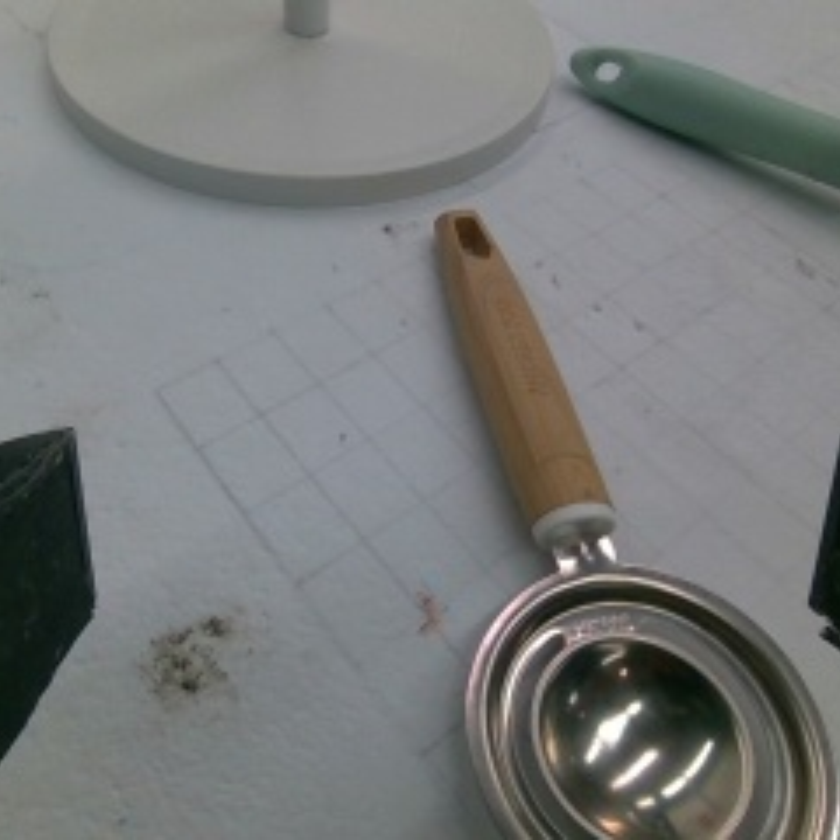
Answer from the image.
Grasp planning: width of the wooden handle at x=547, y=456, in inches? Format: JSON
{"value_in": 0.8}

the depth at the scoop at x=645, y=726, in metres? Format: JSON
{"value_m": 0.159}

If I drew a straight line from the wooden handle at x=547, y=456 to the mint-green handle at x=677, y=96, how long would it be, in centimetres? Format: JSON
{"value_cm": 18.7}

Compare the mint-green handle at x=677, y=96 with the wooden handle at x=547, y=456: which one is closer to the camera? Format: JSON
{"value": "wooden handle"}

